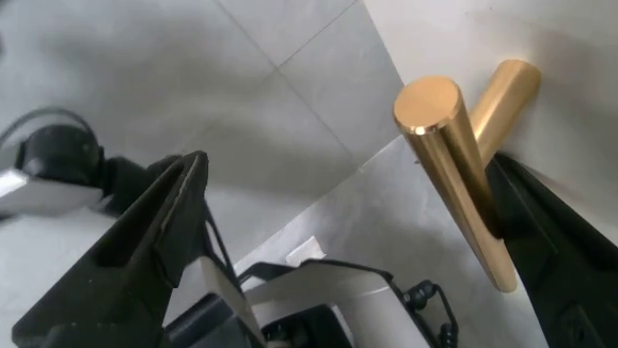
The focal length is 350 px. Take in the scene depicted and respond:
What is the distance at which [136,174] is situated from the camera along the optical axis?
44.4 centimetres

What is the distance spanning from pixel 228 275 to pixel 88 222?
15.11 inches

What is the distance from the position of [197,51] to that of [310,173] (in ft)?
1.371

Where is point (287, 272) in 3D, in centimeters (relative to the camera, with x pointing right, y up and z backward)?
(-3.8, -17.5, -61.9)

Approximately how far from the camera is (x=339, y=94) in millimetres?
748

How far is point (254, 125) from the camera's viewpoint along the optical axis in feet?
2.408

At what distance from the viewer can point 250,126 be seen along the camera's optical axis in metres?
0.733

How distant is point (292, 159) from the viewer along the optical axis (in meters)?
0.841

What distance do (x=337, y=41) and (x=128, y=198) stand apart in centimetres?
45.0

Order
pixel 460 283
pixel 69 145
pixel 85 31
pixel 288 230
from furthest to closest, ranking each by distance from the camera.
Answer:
pixel 288 230
pixel 460 283
pixel 85 31
pixel 69 145

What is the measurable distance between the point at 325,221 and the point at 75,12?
71.6 cm

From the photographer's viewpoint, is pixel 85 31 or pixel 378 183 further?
pixel 378 183

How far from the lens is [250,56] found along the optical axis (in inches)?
24.49

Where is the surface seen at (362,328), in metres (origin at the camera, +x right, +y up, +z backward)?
(0.077, -0.224, -0.505)

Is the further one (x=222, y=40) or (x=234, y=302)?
(x=222, y=40)

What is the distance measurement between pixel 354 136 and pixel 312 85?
196mm

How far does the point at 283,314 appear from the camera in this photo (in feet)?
1.805

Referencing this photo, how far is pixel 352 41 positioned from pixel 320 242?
1.794 ft

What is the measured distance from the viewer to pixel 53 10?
0.483 metres

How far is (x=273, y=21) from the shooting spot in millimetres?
591

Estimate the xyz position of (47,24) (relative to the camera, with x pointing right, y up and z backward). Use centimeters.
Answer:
(-36.4, 20.9, -49.0)

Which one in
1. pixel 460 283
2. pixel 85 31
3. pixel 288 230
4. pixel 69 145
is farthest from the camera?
pixel 288 230

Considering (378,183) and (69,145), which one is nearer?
(69,145)
